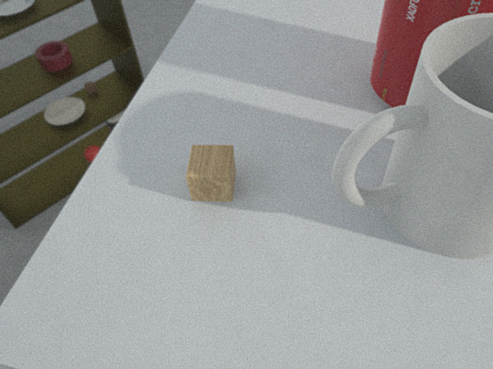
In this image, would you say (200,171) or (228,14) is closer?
(200,171)

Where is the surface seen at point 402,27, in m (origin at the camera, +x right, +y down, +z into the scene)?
(0.088, -0.088, 0.251)

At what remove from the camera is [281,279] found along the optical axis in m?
0.226

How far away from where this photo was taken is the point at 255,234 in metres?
0.244

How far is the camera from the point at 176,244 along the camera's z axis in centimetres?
24.2

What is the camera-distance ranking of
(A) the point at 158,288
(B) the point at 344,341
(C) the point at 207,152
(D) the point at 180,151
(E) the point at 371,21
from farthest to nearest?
(E) the point at 371,21
(D) the point at 180,151
(C) the point at 207,152
(A) the point at 158,288
(B) the point at 344,341

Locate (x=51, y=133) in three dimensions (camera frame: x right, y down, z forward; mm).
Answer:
(-744, -196, 1711)

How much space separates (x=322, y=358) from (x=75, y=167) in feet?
6.166

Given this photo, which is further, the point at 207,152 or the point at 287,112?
the point at 287,112

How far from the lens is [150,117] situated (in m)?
0.307

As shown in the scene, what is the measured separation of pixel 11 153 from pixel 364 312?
67.91 inches

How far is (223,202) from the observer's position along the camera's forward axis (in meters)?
0.258

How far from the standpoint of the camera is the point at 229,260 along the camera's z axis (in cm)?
23.4

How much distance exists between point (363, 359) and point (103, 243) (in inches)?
5.75

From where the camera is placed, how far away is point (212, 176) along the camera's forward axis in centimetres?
24.0

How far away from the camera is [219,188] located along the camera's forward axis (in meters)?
0.248

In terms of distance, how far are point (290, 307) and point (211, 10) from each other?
0.275m

